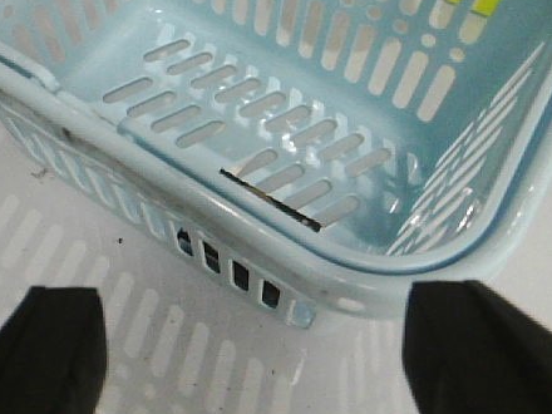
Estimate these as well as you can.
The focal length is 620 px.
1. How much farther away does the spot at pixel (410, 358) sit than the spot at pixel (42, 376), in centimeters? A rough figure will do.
3 cm.
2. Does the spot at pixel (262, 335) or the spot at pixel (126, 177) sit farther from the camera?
The spot at pixel (262, 335).
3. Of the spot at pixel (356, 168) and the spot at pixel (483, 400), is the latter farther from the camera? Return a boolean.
False
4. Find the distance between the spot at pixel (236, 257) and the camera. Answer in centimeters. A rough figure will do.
22 cm.
